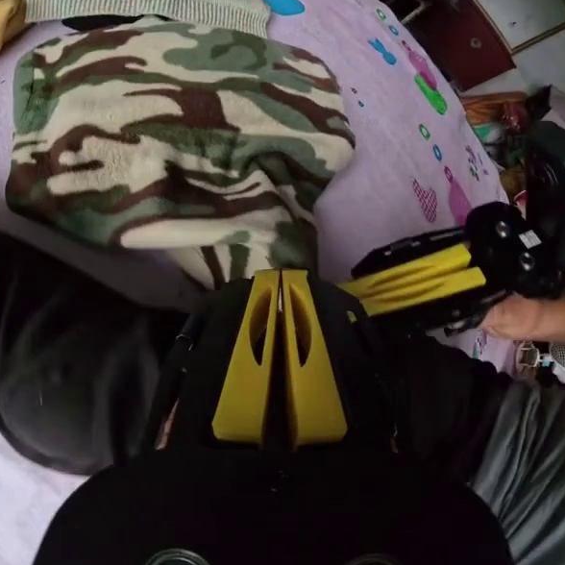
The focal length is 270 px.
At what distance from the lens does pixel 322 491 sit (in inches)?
1.84

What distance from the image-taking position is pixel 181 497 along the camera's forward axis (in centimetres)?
4.4

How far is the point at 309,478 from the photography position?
0.049 meters

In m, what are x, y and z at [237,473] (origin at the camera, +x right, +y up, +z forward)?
(-0.009, -0.041, 0.050)

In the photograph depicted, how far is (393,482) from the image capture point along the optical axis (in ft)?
0.157

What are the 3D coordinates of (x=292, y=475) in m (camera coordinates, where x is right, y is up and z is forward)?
(0.002, -0.041, 0.050)

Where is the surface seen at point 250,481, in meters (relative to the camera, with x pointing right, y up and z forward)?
(-0.006, -0.042, 0.048)

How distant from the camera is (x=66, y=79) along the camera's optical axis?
0.172m

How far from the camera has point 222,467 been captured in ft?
0.165

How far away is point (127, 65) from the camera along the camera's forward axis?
0.660 feet

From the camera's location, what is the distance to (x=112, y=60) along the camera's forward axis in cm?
19.3

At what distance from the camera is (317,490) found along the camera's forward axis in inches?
1.85
